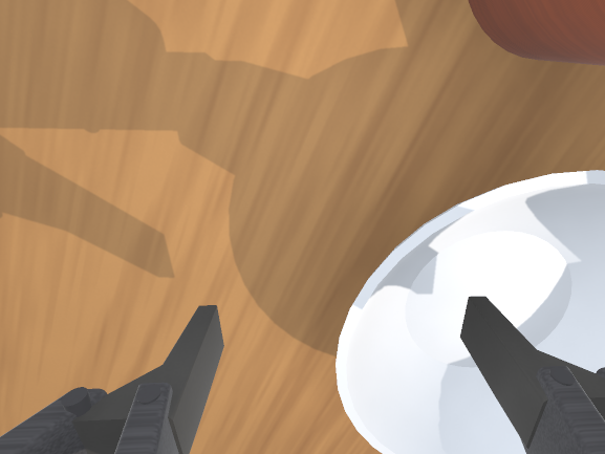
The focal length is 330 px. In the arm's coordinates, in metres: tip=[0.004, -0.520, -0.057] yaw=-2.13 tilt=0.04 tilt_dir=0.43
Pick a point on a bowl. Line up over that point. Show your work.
Bowl: pixel (538, 278)
Going straight down, the gripper lands at: (341, 291)
Error right in the picture ≈ 0.068 m
Error up in the picture ≈ 0.007 m
Picture right, in the arm's axes = (cos(yaw), sin(yaw)) = (cos(-2.13), sin(-2.13)) = (-0.531, -0.848)
Picture up, in the arm's axes = (-sin(yaw), cos(yaw)) = (0.848, -0.531)
Move = error right × picture right + error up × picture up = 0.068 × (-0.531, -0.848) + 0.007 × (0.848, -0.531) = (-0.030, -0.061) m
Target = tip + move = (0.004, -0.520) + (-0.030, -0.061) = (-0.026, -0.581) m
Length of the move = √((-0.030)² + (-0.061)²) = 0.068 m
Lined up to begin with (within 0.02 m)? 0.068 ≥ 0.02, so no
